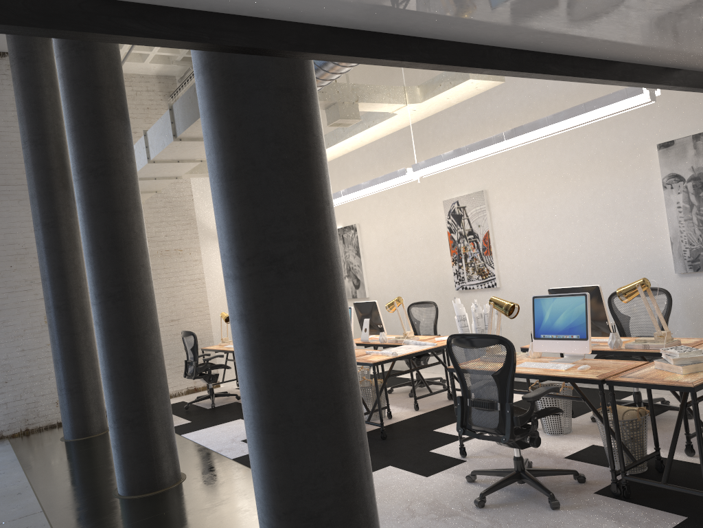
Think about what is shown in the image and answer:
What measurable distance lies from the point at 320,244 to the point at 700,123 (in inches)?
169

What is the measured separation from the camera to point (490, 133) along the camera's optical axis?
7195 millimetres

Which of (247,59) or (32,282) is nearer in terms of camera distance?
(247,59)

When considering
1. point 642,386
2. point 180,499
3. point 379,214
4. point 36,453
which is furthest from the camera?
point 379,214

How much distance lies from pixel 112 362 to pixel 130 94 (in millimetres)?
6048

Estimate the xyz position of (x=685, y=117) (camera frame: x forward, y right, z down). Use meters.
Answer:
(5.33, 2.92, -1.37)

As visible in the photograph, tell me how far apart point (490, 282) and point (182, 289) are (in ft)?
16.7

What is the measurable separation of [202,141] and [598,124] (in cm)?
385

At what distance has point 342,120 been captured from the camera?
5.49 meters

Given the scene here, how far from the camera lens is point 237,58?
2458 mm

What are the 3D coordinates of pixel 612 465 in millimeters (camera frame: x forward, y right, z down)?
(3689, 1583, 1164)

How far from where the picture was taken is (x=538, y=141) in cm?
665

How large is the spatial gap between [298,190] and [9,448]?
7.06 meters

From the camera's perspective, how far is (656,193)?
18.5 ft

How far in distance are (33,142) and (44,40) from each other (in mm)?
1338

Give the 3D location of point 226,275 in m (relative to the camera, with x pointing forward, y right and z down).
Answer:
(2.59, -0.53, 0.01)

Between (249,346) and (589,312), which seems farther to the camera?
(589,312)

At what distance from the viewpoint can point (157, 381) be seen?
518cm

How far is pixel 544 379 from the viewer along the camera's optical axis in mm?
4034

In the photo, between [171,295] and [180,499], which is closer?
[180,499]

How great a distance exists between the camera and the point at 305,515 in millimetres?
2462

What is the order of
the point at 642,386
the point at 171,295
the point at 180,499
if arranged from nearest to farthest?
the point at 642,386 → the point at 180,499 → the point at 171,295

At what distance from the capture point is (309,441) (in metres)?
2.46
